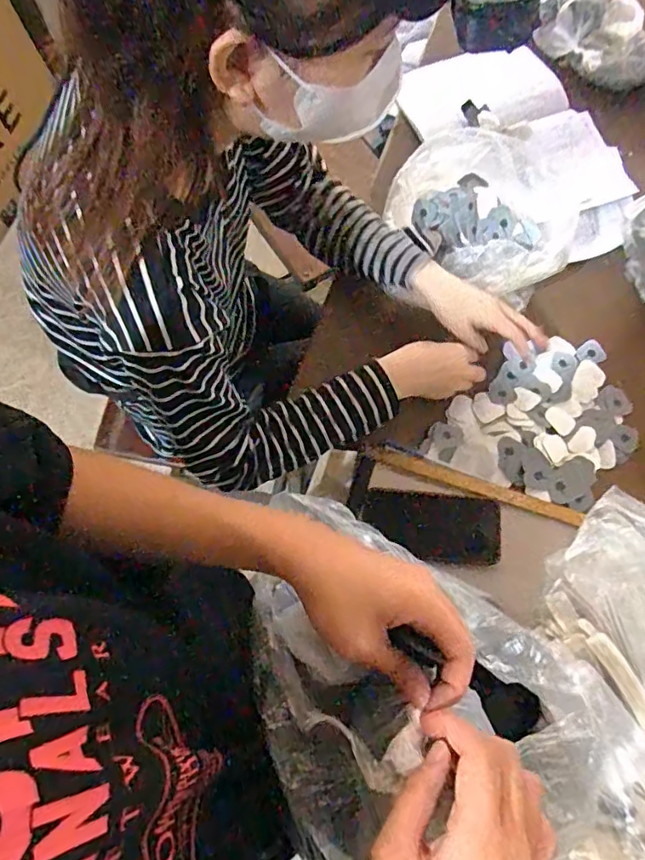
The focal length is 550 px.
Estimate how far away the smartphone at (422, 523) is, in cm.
65.7
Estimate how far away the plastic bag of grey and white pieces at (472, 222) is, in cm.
75.6
